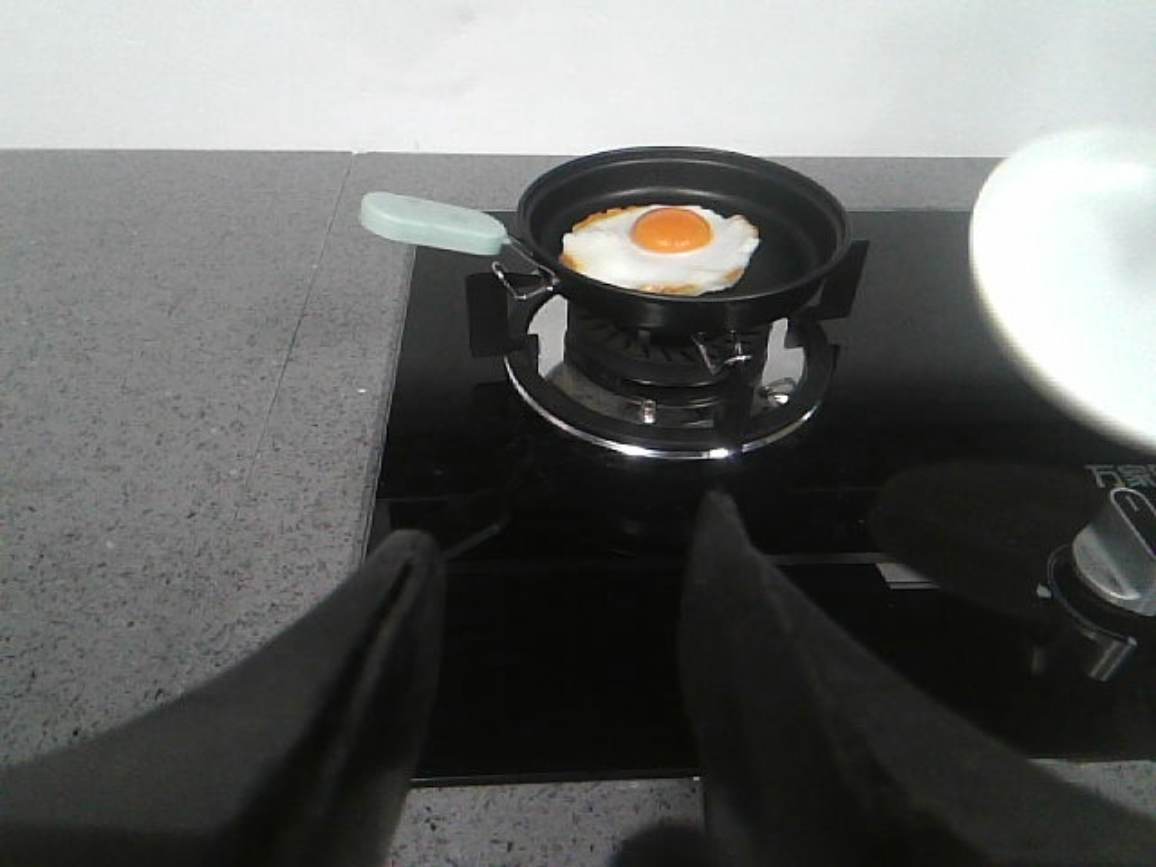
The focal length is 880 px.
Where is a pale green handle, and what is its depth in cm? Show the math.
Pixel: (400, 217)
Edges: (360, 211), (506, 237)
Size in pixels = √((506 − 360)² + (237 − 211)²) = 148 px
Physical size ≈ 6.3 cm
Depth = focal length × physical size ÷ size in pixels = 880 × 6.3 ÷ 148 = 37.5 cm
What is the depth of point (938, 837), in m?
0.063
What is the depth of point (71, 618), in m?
0.354
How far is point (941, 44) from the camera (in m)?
0.671
